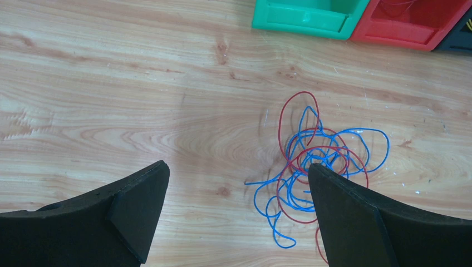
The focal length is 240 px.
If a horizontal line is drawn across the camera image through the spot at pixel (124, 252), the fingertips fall above it.
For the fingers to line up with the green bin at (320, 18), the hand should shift 87 millimeters right.
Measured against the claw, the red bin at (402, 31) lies right.
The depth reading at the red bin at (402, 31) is 289 millimeters.
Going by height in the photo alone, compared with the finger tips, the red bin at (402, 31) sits higher.
